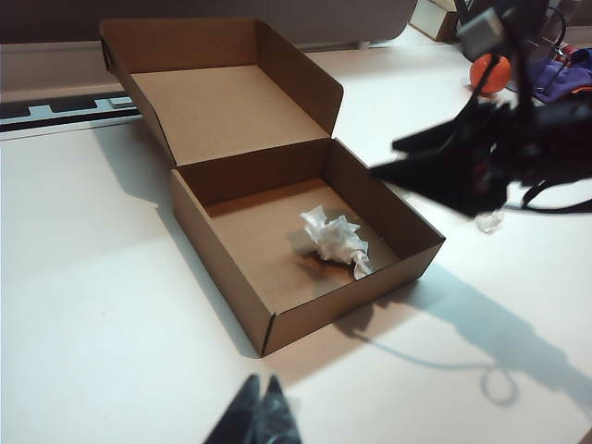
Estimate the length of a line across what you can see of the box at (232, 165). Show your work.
Real size ≈ 22.2 cm
Endpoints: (173, 202), (339, 101)
Apparent size = √((339 − 173)² + (202 − 101)²) = 194 px
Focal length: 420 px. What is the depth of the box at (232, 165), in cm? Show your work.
Depth = focal length × real size / apparent size = 420 × 22.2 / 194 = 48.1 cm
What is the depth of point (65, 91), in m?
0.56
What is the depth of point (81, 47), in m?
0.55
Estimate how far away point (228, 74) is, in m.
0.56
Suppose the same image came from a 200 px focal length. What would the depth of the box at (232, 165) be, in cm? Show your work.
Depth = focal length × real size / apparent size = 200 × 22.2 / 194 = 22.9 cm
